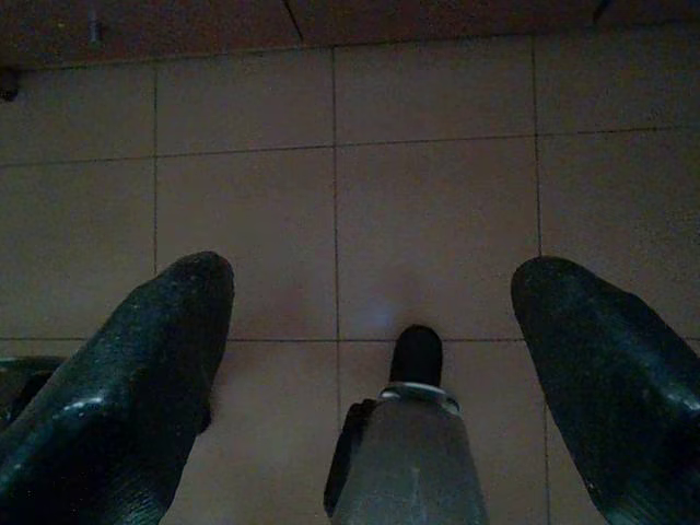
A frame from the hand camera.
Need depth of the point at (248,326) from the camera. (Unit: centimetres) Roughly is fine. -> 67 centimetres
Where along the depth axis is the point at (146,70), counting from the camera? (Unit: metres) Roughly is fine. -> 0.70 metres
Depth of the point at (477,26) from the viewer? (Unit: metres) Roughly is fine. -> 0.58 metres
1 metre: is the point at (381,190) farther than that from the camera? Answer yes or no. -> no
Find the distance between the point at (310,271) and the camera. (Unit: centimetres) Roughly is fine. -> 66 centimetres
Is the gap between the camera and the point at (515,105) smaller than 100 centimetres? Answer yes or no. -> yes
